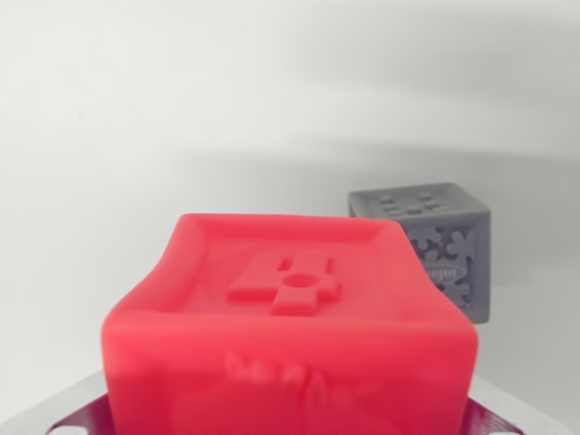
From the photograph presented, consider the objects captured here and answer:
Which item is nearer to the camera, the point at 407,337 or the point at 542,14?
the point at 407,337

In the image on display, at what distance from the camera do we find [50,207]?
249 millimetres

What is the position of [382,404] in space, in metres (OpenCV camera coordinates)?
(0.014, 0.031, 0.076)

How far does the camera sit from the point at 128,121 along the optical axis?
0.774ft

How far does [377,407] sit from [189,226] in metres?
0.06

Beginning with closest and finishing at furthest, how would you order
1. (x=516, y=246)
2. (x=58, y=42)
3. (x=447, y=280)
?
(x=447, y=280), (x=58, y=42), (x=516, y=246)

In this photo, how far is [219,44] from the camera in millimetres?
225

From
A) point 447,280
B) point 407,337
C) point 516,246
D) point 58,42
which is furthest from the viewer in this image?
point 516,246

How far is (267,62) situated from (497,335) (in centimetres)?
20.1

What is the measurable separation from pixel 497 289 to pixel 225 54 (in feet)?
0.64

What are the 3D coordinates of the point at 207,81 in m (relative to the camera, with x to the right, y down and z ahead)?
(-0.045, -0.069, 0.230)

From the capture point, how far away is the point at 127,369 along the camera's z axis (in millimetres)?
73

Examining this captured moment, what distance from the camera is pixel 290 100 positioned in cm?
23.2

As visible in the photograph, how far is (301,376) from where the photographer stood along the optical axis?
0.07 meters

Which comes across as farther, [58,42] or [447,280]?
[58,42]

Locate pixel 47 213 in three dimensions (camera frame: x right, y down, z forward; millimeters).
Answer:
(-135, -3, 250)

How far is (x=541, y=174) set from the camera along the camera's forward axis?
242 millimetres

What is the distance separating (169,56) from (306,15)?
2.74 inches

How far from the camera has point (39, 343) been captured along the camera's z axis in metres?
0.27

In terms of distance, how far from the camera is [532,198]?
0.806 feet

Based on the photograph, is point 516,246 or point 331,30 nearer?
point 331,30

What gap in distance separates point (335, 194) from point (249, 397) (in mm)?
179

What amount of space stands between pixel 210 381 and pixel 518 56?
0.727 feet
